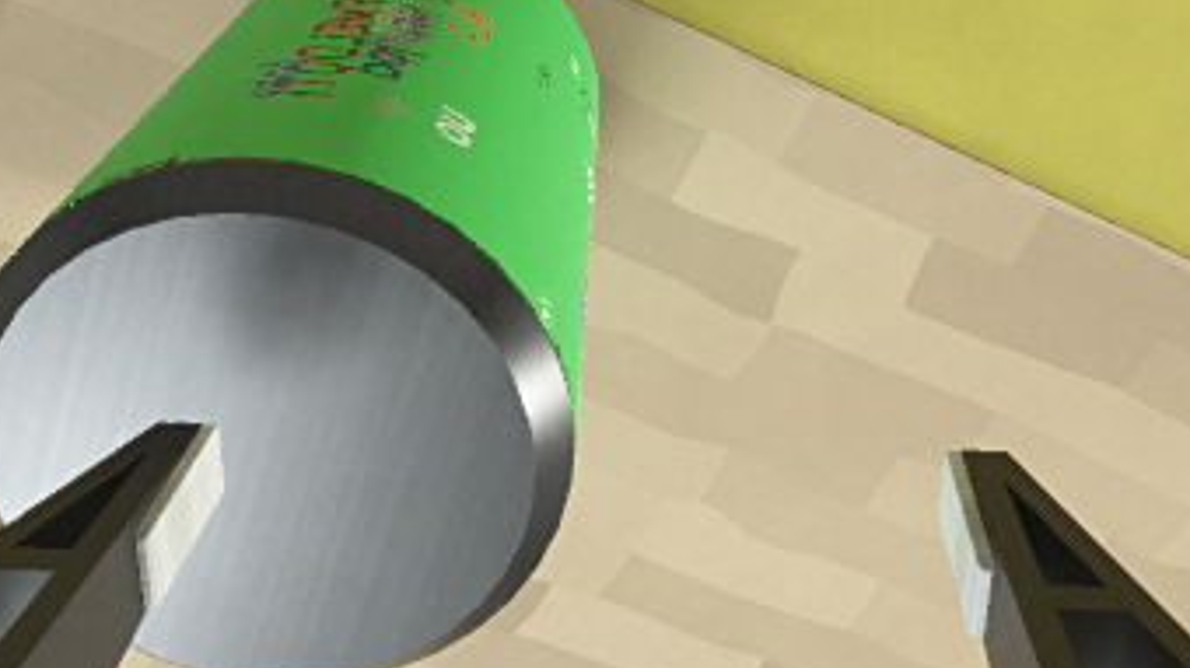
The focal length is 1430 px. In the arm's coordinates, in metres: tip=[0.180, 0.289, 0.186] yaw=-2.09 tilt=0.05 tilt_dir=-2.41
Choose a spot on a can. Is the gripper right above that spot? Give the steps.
Can: pixel (323, 309)
Where the gripper would land: (605, 54)
Gap right in the picture ~ -0.027 m
Gap up in the picture ~ 0.010 m (measured parallel to the ground, though from here the point appears below the landing spot)
Picture right, in the arm's axes = (cos(yaw), sin(yaw)) = (cos(-2.09), sin(-2.09)) = (-0.496, -0.868)
Picture up, in the arm's axes = (-sin(yaw), cos(yaw)) = (0.868, -0.496)
Move = gap right * picture right + gap up * picture up = -0.027 * (-0.496, -0.868) + 0.010 * (0.868, -0.496) = (0.022, 0.018) m
Goal = tip + move = (0.180, 0.289) + (0.022, 0.018) = (0.202, 0.307) m
Length of the move = sqrt(0.022**2 + 0.018**2) = 0.028 m
Lined up (within 0.02 m)? 0.028 >= 0.02, so no
